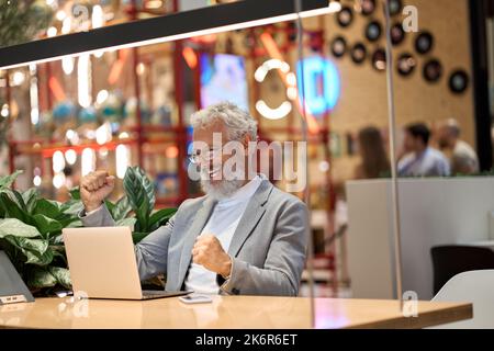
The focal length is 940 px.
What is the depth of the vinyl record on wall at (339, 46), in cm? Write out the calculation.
Opposite edges: (338, 35), (338, 58)
Real span ~ 29.6 cm
Span in pixels = 58 - 35 = 23 px
Depth = focal length * real span / span in pixels = 940 * 29.6 / 23 = 1209.7 cm
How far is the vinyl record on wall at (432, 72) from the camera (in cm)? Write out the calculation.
Opposite edges: (432, 58), (432, 83)
Real span ~ 30.2 cm
Span in pixels = 83 - 58 = 25 px
Depth = focal length * real span / span in pixels = 940 * 30.2 / 25 = 1135.5 cm
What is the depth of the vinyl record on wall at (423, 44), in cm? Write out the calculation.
Opposite edges: (423, 31), (423, 54)
Real span ~ 29.2 cm
Span in pixels = 54 - 31 = 23 px
Depth = focal length * real span / span in pixels = 940 * 29.2 / 23 = 1193.4 cm
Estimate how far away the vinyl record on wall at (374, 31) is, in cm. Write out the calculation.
Opposite edges: (373, 20), (373, 41)
Real span ~ 27.0 cm
Span in pixels = 41 - 20 = 21 px
Depth = focal length * real span / span in pixels = 940 * 27.0 / 21 = 1208.6 cm
